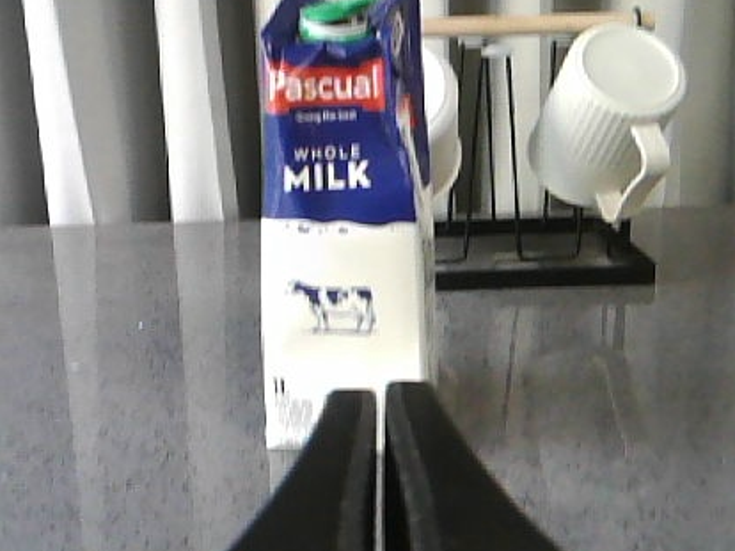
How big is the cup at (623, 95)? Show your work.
True size ≈ 12.0 cm
Edge pixels: (573, 203), (652, 36)
Apparent size = √((652 − 573)² + (203 − 36)²) = 185 px
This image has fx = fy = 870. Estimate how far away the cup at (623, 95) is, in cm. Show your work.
Distance = focal length × true size / apparent size = 870 × 12.0 / 185 = 56.4 cm
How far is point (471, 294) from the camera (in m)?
0.593
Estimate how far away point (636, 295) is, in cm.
58.8
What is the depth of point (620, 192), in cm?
58.4
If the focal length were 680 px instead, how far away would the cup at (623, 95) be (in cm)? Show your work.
Distance = focal length × true size / apparent size = 680 × 12.0 / 185 = 44.1 cm
